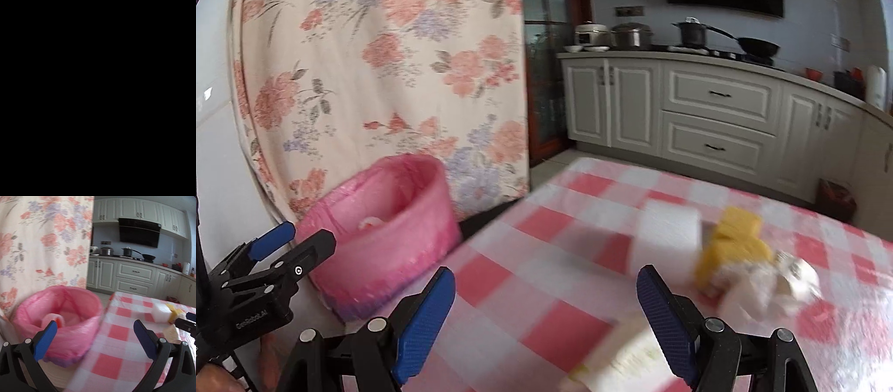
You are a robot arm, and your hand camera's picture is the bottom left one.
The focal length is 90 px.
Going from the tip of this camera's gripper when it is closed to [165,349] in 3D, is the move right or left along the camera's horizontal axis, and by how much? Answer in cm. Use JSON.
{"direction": "right", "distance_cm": 5.8}

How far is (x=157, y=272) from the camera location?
1.407m

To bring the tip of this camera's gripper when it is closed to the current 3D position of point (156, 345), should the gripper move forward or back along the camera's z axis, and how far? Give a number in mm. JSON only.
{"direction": "back", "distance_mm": 71}

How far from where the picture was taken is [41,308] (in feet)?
0.975

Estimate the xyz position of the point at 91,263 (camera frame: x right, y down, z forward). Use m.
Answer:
(-0.143, -0.624, 1.861)

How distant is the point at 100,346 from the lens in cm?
20.4

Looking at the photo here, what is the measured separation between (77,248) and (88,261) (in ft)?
4.516

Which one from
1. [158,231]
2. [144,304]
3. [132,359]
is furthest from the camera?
[158,231]

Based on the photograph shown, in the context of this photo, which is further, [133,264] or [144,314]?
[133,264]

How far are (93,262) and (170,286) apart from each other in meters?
1.613

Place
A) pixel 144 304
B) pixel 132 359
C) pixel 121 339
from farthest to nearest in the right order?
pixel 144 304, pixel 121 339, pixel 132 359

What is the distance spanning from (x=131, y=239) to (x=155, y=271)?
0.906 m

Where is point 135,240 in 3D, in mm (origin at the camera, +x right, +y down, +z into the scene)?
(833, -1176, 1694)

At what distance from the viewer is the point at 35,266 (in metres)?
0.314

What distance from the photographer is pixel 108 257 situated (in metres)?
1.683

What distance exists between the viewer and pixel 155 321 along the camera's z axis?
0.284 metres

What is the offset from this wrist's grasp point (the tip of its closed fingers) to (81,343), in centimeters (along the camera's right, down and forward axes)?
(-2.8, 5.9, 2.8)

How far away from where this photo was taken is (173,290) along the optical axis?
1.350 metres

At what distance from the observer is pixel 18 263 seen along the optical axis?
235mm

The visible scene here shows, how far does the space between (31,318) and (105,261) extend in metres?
1.691

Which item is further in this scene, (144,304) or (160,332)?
(144,304)

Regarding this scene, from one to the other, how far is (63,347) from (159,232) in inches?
87.50

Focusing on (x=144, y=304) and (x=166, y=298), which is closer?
(x=144, y=304)

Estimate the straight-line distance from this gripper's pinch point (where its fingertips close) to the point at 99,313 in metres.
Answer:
0.073

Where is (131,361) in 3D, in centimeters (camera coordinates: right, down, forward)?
(7.8, 15.3, 16.2)

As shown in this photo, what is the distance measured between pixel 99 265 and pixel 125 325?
5.488ft

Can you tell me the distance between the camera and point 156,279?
4.753ft
